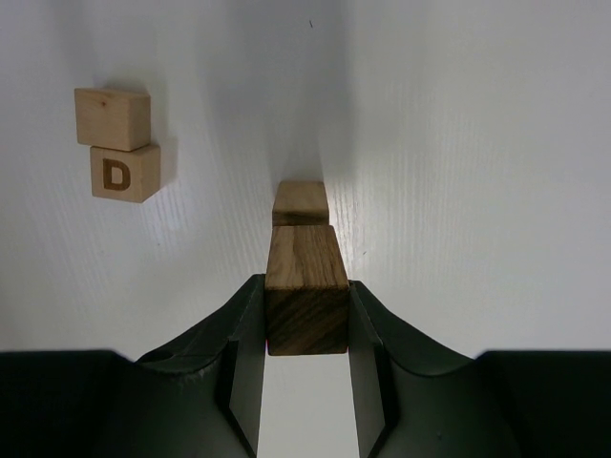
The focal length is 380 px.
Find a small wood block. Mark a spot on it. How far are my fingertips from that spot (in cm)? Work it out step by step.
Where the fingertips would meet: pixel (305, 288), depth: about 14.9 cm
Small wood block: pixel (306, 281), depth: about 13.1 cm
Ahead = object depth - fingertip depth = 13.1 - 14.9 = -1.8 cm
Right of the fingertips: about 0.1 cm
Down from the fingertips: about -0.5 cm
Total distance = sqrt(ahead^2 + right^2 + down^2) = sqrt((-1.8)^2 + 0.1^2 + (-0.5)^2) = 1.9 cm
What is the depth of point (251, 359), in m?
0.10
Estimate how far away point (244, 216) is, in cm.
25.5
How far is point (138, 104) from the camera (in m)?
0.21
